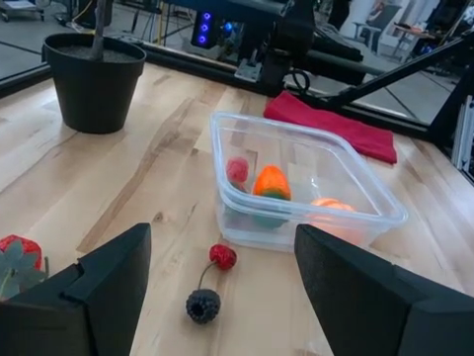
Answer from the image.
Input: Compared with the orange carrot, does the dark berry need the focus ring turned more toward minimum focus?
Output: Yes.
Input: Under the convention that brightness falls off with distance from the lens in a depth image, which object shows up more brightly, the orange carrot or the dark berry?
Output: The dark berry.
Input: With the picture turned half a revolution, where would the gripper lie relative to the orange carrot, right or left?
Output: Right.
